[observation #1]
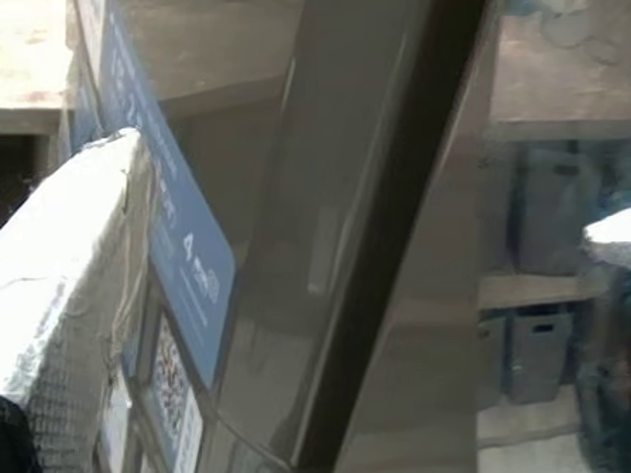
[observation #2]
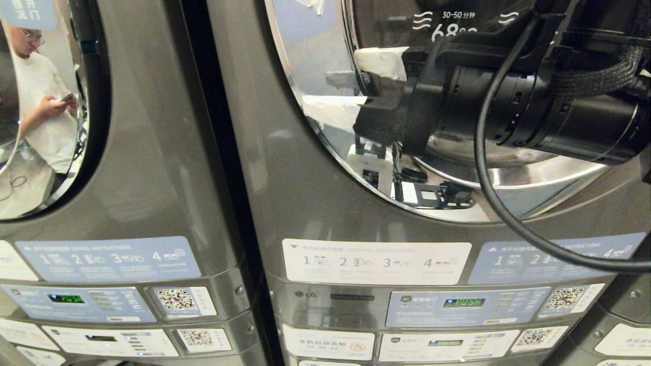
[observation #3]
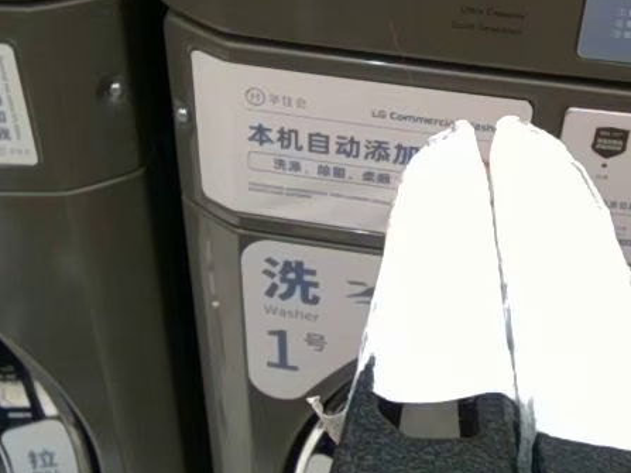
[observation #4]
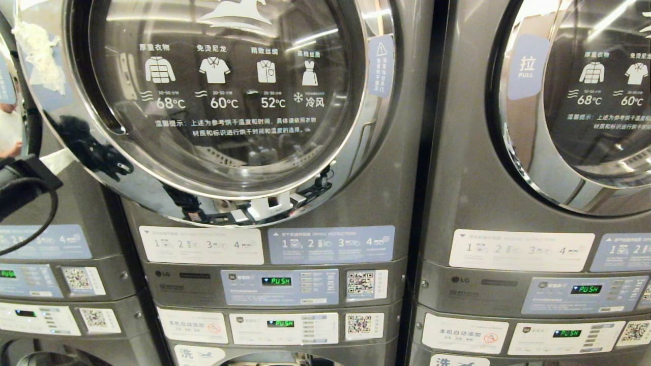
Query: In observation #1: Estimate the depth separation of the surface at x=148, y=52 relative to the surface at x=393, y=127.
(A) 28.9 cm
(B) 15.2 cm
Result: B
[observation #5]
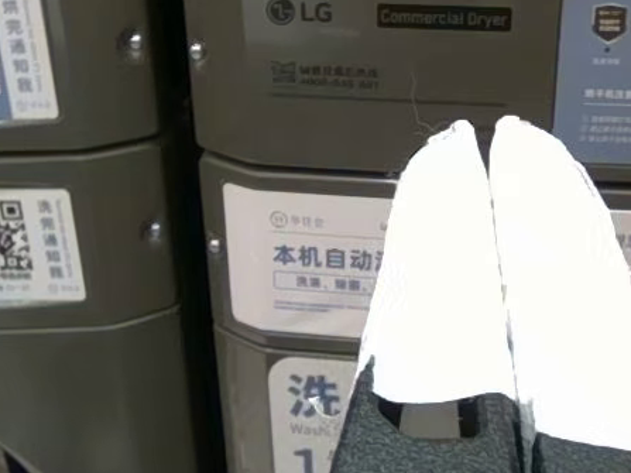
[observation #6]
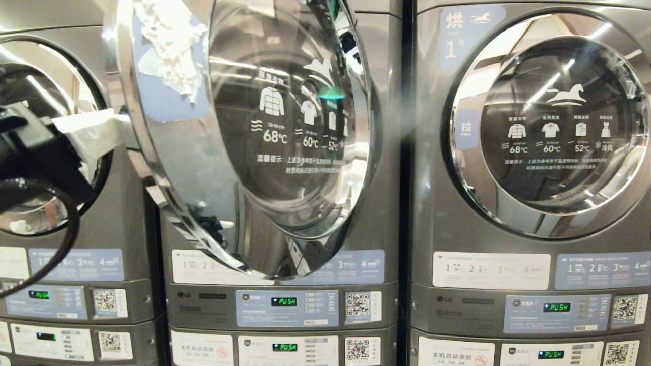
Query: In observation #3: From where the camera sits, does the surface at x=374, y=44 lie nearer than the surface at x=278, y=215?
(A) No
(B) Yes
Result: B
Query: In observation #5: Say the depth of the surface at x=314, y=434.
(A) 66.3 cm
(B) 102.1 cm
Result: A
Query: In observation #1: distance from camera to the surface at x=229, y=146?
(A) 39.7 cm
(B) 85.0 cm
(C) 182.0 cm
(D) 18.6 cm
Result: A
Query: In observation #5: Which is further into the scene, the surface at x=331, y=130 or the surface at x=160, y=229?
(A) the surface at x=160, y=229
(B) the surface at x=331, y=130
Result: A
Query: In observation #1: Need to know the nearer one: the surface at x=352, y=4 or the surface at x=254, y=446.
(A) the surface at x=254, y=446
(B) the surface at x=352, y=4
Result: B
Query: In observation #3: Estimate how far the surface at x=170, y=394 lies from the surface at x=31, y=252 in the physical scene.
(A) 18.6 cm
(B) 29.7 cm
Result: A
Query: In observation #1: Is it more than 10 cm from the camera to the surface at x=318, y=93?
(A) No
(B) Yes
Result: B
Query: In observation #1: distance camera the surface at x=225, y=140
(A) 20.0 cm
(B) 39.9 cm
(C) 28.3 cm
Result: B
